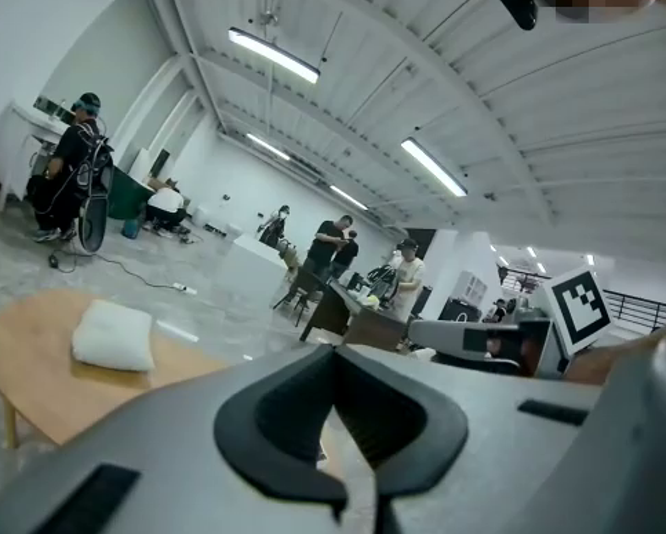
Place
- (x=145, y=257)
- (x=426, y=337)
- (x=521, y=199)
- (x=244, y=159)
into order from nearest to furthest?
1. (x=426, y=337)
2. (x=145, y=257)
3. (x=521, y=199)
4. (x=244, y=159)

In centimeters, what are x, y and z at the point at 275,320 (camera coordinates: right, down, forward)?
(-65.2, 61.6, 230.7)

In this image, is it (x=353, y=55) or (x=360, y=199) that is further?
(x=360, y=199)

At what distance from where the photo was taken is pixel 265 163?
14.200ft

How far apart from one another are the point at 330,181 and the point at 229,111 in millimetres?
2730

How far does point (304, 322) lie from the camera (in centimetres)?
273.0

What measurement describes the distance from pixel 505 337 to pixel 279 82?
3.66 metres

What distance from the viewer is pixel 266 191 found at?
4.50 metres

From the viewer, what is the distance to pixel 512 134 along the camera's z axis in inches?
57.30

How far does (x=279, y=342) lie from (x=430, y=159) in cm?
265.8

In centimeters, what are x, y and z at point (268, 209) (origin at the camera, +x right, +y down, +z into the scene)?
(-151.8, -134.0, 462.5)

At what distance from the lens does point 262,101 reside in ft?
9.71

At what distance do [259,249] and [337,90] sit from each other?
7.751 ft

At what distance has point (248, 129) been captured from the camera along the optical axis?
391.9 cm

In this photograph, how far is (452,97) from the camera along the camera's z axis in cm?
130.0

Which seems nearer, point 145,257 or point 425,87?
point 425,87

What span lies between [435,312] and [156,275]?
4.06 m

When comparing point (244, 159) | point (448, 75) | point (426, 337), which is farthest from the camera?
point (244, 159)

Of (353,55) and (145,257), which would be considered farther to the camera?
(145,257)

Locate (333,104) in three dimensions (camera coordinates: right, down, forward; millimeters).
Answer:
(1, -2293, 2443)

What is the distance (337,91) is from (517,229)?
3.33 m

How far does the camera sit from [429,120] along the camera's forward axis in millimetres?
1951

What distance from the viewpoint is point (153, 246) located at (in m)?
2.12
